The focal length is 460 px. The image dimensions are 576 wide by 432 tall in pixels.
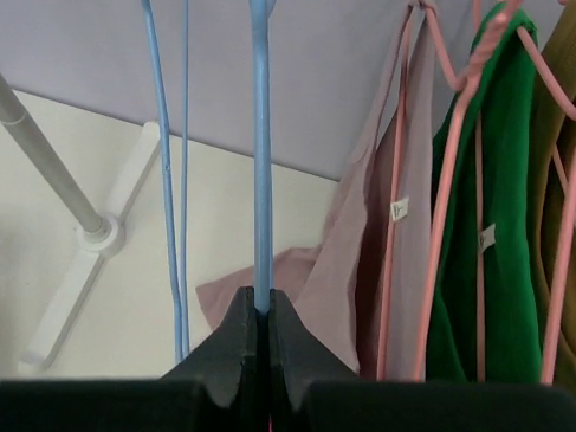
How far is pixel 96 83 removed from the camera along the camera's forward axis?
646 mm

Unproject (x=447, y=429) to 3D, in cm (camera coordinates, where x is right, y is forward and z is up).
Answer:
(1.1, 3.1, -1.5)

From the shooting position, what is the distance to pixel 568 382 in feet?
0.93

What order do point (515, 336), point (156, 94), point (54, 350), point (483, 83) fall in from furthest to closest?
point (156, 94)
point (54, 350)
point (483, 83)
point (515, 336)

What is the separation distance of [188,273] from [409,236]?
40.6cm

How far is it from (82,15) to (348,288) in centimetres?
44.7

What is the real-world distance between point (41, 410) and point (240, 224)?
59.5cm

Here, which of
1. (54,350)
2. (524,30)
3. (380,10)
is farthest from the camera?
(54,350)

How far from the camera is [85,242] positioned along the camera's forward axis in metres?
0.58

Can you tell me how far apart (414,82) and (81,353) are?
0.48 metres

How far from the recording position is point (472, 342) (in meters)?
0.26

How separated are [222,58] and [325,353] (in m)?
0.48

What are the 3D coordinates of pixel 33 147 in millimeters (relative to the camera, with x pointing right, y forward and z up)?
(-229, 408, 62)

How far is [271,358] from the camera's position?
8.9 cm

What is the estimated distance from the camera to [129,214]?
627 mm

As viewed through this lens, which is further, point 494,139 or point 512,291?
point 494,139

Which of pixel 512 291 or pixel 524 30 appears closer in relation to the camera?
pixel 512 291

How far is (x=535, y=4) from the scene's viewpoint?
337mm

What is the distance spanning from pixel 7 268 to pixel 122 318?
17.6 centimetres

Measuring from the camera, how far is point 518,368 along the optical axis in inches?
8.51

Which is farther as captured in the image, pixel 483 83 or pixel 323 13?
pixel 323 13

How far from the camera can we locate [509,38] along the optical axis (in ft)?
0.88

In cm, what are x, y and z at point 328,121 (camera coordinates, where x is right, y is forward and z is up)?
(4.7, 55.6, 11.1)
